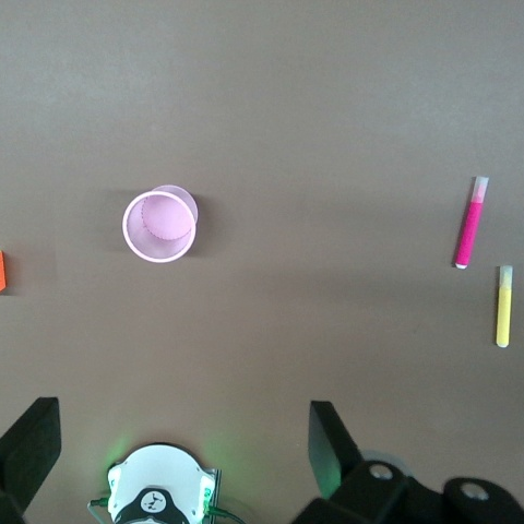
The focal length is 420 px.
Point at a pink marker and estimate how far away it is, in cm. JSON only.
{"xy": [469, 223], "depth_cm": 59.8}
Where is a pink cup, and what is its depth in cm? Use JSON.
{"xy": [158, 223], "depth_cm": 61.0}
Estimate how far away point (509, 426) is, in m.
0.706
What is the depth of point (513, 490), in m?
0.744
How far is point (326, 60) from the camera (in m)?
0.547
